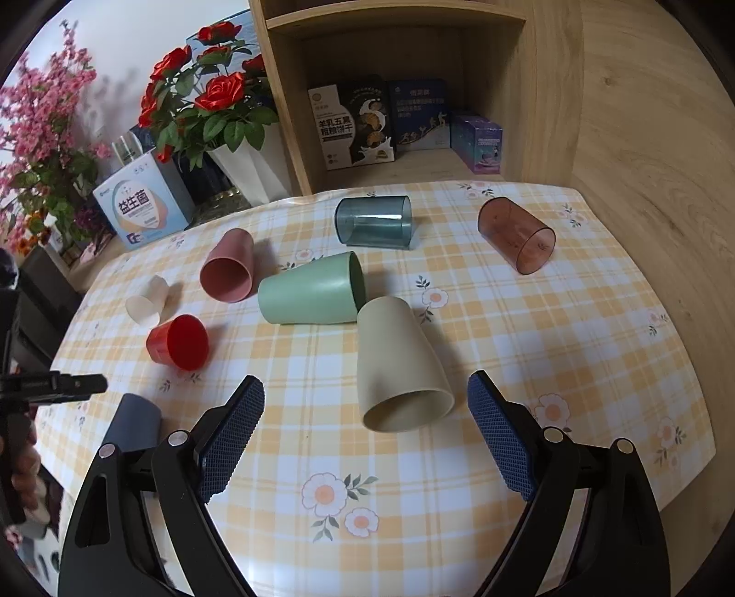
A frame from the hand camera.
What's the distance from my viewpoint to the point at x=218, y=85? About 27.4 centimeters.
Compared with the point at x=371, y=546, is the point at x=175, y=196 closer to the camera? No.
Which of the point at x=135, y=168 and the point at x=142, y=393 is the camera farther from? The point at x=135, y=168.
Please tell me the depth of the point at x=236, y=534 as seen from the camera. About 16.8 centimeters.
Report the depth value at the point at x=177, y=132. About 29.9 centimeters.
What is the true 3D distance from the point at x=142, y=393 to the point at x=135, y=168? About 54.3 centimeters.
